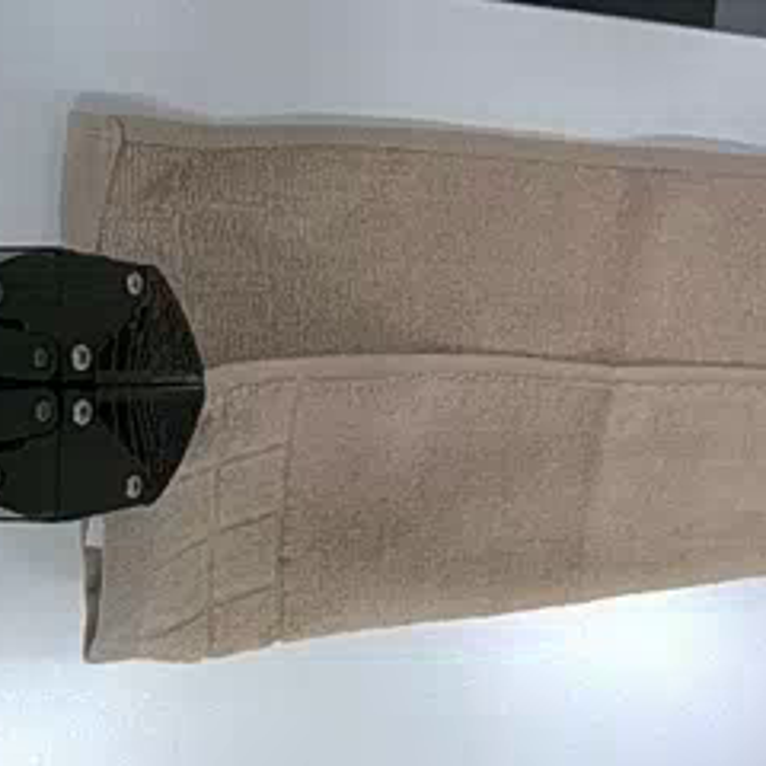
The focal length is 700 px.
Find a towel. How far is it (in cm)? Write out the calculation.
Position in the image: (467, 480)
Edge pixels: (582, 145), (582, 598)
Size in the image = 598 - 145 = 453 px
True size: about 21.5 cm
Distance = focal length * true size / size in the image = 700 * 21.5 / 453 = 33.2 cm
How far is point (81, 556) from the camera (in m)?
0.263
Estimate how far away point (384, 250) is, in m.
0.271
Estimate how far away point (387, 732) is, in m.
0.329
